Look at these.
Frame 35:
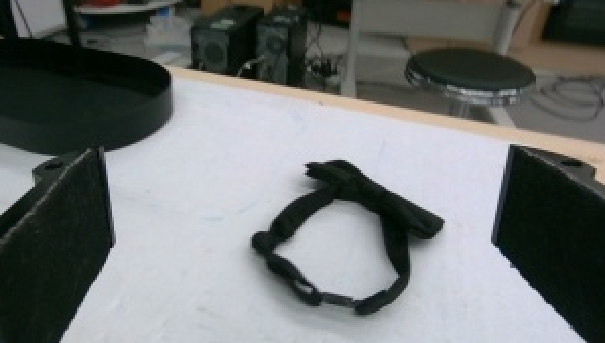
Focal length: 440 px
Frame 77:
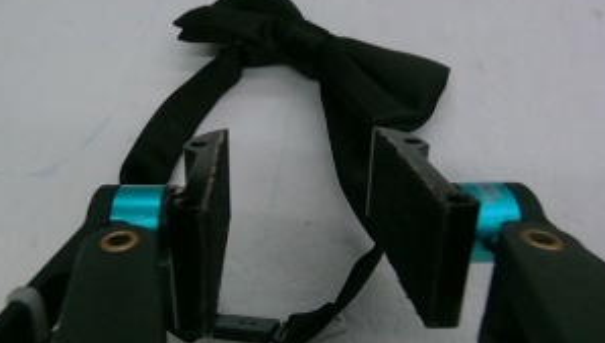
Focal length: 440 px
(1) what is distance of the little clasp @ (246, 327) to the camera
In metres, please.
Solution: ~0.116 m
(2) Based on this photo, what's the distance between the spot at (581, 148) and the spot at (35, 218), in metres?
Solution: ~0.179 m
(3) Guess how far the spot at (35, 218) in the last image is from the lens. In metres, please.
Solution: ~0.148 m
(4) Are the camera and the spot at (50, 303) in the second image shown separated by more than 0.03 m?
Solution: Yes
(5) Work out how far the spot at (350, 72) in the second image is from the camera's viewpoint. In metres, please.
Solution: ~0.141 m
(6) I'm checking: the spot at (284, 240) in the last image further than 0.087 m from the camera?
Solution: Yes
